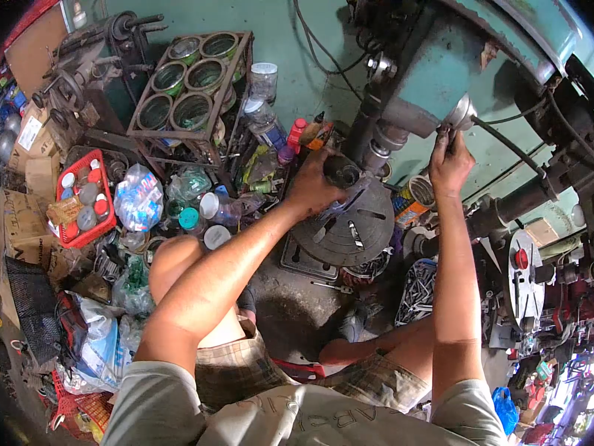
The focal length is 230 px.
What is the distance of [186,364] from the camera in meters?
0.22

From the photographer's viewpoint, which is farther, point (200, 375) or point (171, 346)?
point (200, 375)

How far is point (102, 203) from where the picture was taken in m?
0.55

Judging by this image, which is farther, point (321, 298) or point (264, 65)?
point (321, 298)

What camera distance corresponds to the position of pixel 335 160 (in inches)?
17.24

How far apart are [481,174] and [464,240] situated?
686 mm

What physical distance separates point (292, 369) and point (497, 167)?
116.8 centimetres

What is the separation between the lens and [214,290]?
27.5 cm

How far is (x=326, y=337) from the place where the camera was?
30.45 inches

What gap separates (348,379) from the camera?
1.429 ft

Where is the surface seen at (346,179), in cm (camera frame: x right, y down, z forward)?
(9.7, -8.6, 43.6)

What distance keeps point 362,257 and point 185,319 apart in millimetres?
393

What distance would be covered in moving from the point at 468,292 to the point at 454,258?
0.213 ft

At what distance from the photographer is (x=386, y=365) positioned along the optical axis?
413 mm

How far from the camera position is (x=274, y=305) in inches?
32.38

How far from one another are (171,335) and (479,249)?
4.036 ft

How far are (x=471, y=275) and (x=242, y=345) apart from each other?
1.439ft

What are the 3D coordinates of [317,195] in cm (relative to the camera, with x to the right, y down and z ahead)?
(3.5, -4.6, 38.1)

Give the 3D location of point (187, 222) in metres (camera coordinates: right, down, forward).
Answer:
(-0.348, -0.004, 0.663)

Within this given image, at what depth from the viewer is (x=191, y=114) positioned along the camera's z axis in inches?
23.16

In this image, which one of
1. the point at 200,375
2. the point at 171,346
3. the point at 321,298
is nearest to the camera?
the point at 171,346

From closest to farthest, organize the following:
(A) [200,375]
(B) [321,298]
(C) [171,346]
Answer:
(C) [171,346] → (A) [200,375] → (B) [321,298]
